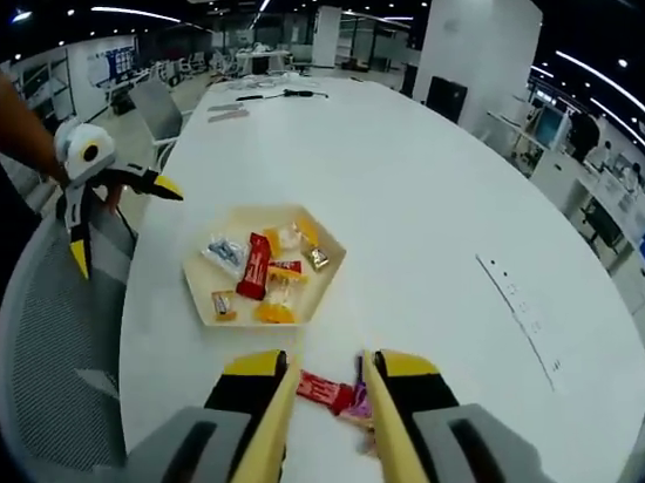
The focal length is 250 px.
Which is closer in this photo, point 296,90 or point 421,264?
point 421,264

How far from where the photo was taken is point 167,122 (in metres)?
1.148

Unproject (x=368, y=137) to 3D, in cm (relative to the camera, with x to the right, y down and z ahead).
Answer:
(13.7, -31.2, 68.7)

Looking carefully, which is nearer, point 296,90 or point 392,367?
point 392,367

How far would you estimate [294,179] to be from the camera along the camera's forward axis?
0.488 m

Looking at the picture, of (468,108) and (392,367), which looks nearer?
(392,367)

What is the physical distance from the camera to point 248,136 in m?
0.630

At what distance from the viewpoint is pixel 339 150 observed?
1.964 ft

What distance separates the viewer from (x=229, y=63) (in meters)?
4.439

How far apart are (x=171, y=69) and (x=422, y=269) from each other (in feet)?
22.963

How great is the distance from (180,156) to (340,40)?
6238 millimetres

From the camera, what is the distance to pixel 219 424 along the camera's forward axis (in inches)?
2.03

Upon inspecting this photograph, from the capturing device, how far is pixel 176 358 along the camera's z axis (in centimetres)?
23.1

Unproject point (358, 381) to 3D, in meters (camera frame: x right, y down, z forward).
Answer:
(0.037, 0.152, 0.235)

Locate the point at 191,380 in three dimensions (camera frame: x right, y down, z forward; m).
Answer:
(-0.148, 0.154, 0.217)

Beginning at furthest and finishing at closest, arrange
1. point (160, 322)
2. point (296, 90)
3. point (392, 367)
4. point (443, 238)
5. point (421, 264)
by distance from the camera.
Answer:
point (296, 90) > point (443, 238) > point (421, 264) > point (160, 322) > point (392, 367)

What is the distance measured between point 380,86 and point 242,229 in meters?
1.602

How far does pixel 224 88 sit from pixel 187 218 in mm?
1159

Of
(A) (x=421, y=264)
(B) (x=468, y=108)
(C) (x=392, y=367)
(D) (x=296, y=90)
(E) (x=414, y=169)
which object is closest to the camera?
(C) (x=392, y=367)

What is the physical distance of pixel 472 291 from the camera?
0.328 metres

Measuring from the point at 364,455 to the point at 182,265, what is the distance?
339 mm

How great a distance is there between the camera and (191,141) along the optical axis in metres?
0.611

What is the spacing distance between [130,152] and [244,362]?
3483 millimetres
